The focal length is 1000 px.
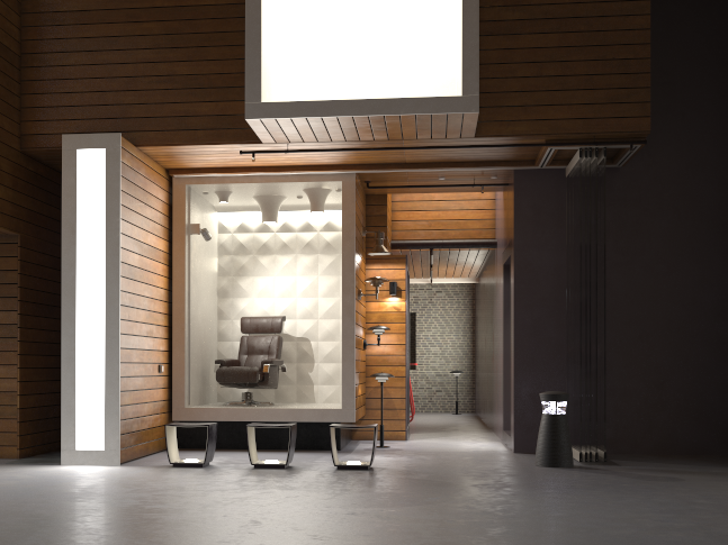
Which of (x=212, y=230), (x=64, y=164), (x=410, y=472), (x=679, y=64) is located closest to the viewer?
(x=410, y=472)

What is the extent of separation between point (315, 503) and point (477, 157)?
4.97m

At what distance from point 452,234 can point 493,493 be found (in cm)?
703

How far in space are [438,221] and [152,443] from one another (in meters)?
5.55

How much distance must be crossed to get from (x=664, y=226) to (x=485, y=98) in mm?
2595

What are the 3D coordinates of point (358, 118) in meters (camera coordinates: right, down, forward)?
(-0.05, -1.32, 8.76)

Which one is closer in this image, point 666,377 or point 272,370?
point 666,377

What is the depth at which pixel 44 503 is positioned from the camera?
6415 millimetres

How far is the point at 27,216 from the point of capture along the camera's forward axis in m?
9.95

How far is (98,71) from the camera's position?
984 cm

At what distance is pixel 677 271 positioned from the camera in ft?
35.0

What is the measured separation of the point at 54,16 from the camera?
9918 millimetres

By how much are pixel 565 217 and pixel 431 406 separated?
32.2 ft

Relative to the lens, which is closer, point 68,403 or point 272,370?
point 68,403

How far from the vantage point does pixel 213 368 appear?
12193 millimetres

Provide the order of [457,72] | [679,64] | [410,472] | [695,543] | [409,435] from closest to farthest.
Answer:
[695,543] → [410,472] → [457,72] → [679,64] → [409,435]

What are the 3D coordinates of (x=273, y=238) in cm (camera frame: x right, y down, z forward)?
(-113, -42, 1256)

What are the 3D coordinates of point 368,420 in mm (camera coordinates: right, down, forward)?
(56, 1846, 12307)

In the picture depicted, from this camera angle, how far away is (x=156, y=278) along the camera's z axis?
10.4 meters

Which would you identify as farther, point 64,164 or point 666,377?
point 666,377

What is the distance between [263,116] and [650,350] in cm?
482

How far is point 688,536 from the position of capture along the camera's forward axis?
540 cm

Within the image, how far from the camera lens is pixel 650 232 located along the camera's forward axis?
35.2ft
